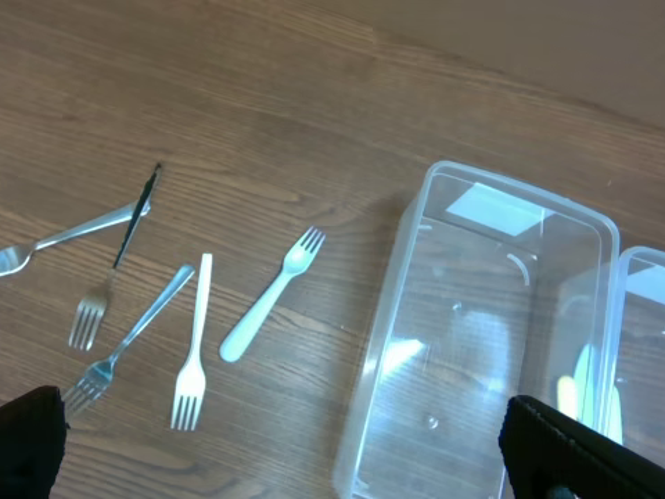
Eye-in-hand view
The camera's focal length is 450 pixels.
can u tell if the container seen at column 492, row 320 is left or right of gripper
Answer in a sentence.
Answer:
The lateral correction needed for the container seen at column 492, row 320 is to the right.
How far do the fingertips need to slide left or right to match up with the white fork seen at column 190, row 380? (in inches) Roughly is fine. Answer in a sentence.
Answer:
The left-right offset of the white fork seen at column 190, row 380 with respect to the end effector is 4 inches left.
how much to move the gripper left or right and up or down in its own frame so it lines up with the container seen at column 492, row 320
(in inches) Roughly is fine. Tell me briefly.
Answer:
Shift 9 inches right and 8 inches down.
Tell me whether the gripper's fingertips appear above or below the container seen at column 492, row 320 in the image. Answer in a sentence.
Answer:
In the image, the gripper's fingertips are below the container seen at column 492, row 320.
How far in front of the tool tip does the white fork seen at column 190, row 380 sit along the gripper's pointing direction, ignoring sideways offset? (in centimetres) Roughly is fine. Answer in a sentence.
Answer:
Measured along the approach axis, the fingertips are short of the white fork seen at column 190, row 380 by 26 centimetres.
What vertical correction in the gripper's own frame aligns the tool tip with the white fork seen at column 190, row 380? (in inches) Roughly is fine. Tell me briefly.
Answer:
Move the gripper 9 inches down.
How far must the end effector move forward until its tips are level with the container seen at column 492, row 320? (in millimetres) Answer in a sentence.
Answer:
For the fingertips to be even with the container seen at column 492, row 320, the arm must advance 322 millimetres.
